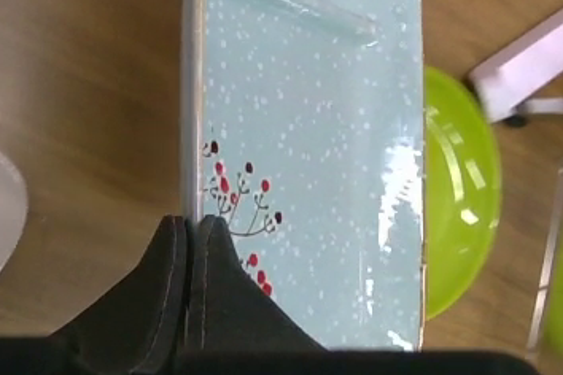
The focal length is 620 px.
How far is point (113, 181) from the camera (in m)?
0.299
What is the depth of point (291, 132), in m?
0.221
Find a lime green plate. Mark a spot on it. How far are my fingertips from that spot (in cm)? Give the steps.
Where the fingertips would meet: pixel (196, 229), depth ≈ 14.9 cm
Lime green plate: pixel (465, 170), depth ≈ 38.3 cm
Ahead = object depth − fingertip depth = 38.3 − 14.9 = 23.4 cm
Right of the fingertips ≈ 15.5 cm
Down from the fingertips ≈ -0.6 cm
Distance = √(ahead² + right² + down²) = √(23.4² + 15.5² + (-0.6)²) = 28.1 cm
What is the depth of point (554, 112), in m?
0.380
